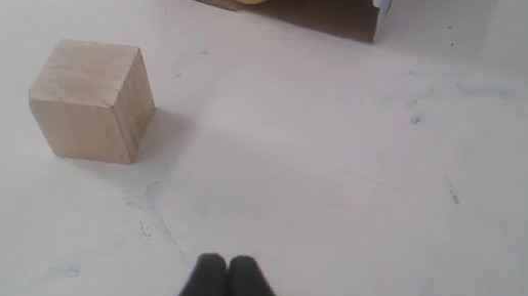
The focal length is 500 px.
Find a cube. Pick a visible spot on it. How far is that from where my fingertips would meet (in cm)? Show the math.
Where the fingertips would meet: at (224, 292), depth ≈ 12.0 cm
Cube: at (90, 99), depth ≈ 33.0 cm
Ahead = object depth − fingertip depth = 33.0 − 12.0 = 21.0 cm
Right of the fingertips ≈ -8.8 cm
Down from the fingertips ≈ -7.0 cm
Total distance = √(ahead² + right² + down²) = √(21.0² + (-8.8)² + (-7.0)²) = 23.8 cm
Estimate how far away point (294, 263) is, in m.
0.319
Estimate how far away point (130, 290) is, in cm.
31.4
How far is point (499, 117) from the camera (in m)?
0.385
